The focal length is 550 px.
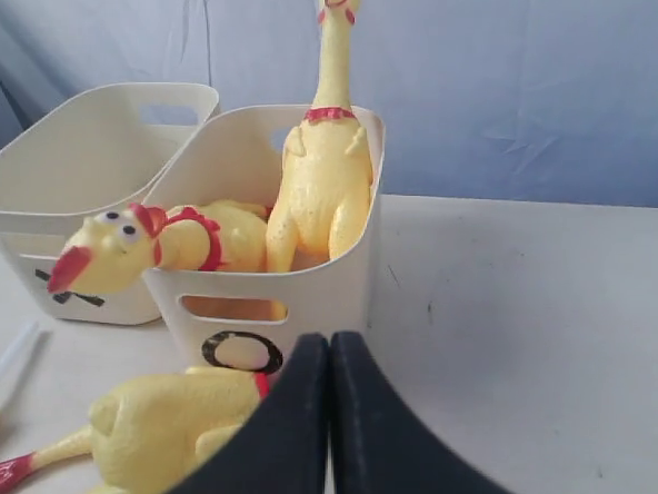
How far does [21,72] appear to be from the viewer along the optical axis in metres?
1.018

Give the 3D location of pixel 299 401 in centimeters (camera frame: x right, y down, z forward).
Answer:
(-0.5, 2.4, 8.8)

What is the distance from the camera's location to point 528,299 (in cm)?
51.3

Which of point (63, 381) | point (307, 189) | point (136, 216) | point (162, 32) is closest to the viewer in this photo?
point (136, 216)

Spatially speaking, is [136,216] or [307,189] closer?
[136,216]

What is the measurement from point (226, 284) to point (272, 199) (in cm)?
25.1

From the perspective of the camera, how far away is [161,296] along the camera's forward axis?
399 mm

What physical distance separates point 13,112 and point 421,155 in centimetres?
85.2

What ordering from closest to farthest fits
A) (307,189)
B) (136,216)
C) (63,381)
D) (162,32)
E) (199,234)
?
(136,216) < (199,234) < (307,189) < (63,381) < (162,32)

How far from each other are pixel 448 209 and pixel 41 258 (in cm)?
41.9

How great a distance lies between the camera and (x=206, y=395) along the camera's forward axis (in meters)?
0.391

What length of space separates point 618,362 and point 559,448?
3.94 inches

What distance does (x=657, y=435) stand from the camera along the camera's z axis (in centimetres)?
40.1

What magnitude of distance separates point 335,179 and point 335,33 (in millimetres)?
131

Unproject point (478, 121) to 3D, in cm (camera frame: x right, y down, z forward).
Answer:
(19.6, -16.4, 71.3)

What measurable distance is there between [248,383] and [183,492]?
1.151 feet

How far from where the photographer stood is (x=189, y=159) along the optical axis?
50.1 centimetres

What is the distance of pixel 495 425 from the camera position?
41.9cm

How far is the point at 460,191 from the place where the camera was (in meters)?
0.794

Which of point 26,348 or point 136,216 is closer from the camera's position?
point 136,216

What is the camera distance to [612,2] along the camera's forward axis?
1.903 ft

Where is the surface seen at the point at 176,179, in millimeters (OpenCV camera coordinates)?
(-134, -59, 478)

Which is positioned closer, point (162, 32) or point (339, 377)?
point (339, 377)
